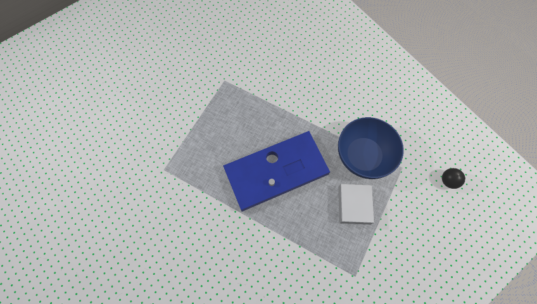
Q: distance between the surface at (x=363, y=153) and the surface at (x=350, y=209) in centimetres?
13
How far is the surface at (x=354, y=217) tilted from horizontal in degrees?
0
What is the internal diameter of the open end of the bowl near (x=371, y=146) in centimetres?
13
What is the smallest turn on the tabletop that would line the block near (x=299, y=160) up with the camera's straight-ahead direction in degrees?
66
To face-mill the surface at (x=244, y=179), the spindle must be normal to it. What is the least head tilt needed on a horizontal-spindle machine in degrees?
90
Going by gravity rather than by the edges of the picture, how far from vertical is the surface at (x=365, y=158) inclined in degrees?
90
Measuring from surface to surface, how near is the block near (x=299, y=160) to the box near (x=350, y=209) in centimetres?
3
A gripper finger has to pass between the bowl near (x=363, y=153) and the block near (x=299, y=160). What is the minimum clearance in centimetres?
3
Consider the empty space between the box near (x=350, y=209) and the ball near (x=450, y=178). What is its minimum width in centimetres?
15
